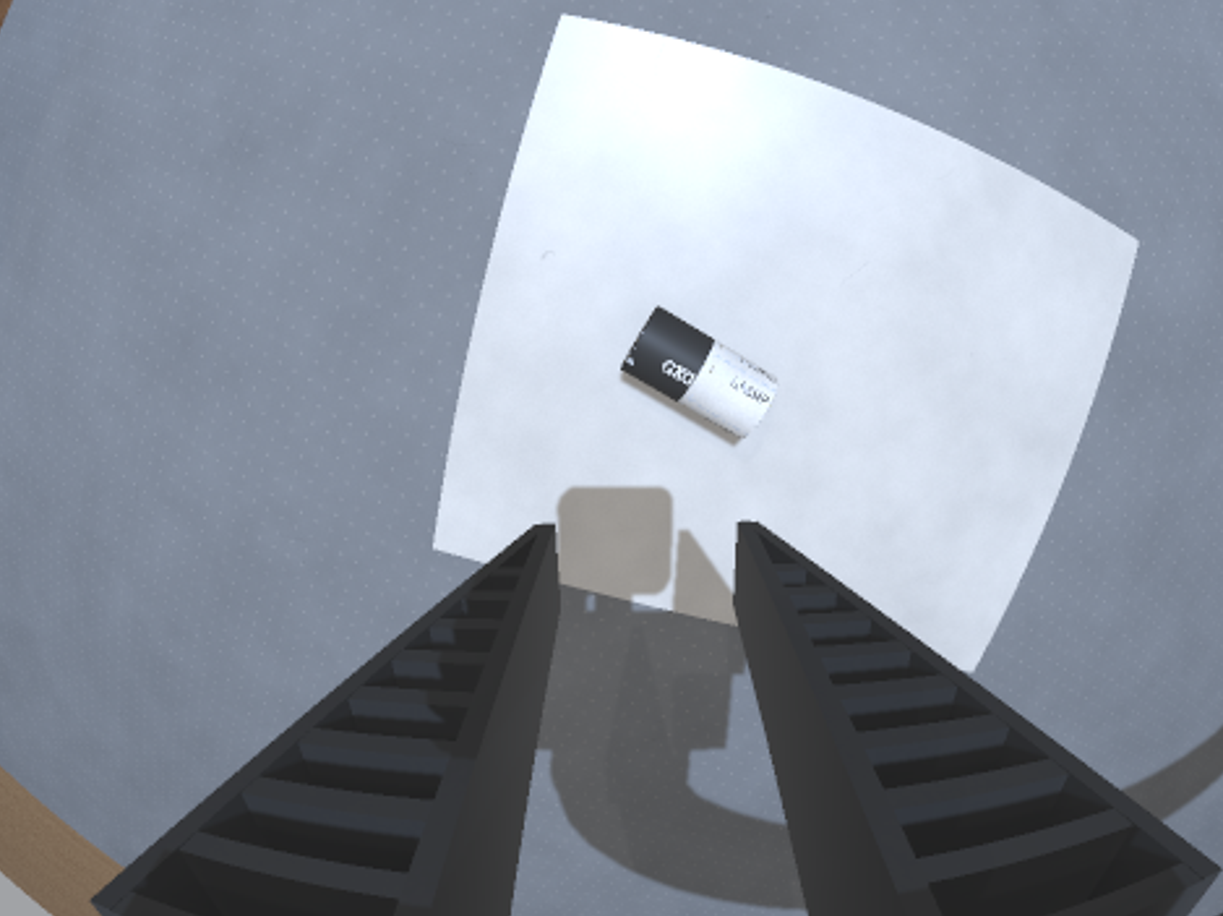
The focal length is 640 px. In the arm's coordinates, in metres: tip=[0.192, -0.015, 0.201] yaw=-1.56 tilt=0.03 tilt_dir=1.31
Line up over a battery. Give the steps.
Battery: pixel (700, 374)
Where the gripper would land: (649, 422)
Error right in the picture ≈ 0.017 m
Error up in the picture ≈ 0.022 m
Picture right, in the arm's axes = (cos(yaw), sin(yaw)) = (cos(-1.56), sin(-1.56)) = (0.011, -1.000)
Picture up, in the arm's axes = (-sin(yaw), cos(yaw)) = (1.000, 0.011)
Move = error right × picture right + error up × picture up = 0.017 × (0.011, -1.000) + 0.022 × (1.000, 0.011) = (0.022, -0.017) m
New position = tip + move = (0.192, -0.015) + (0.022, -0.017) = (0.214, -0.032) m
Distance to move = √(0.022² + (-0.017)²) = 0.028 m
Lined up already (within 0.02 m)? 0.028 ≥ 0.02, so no
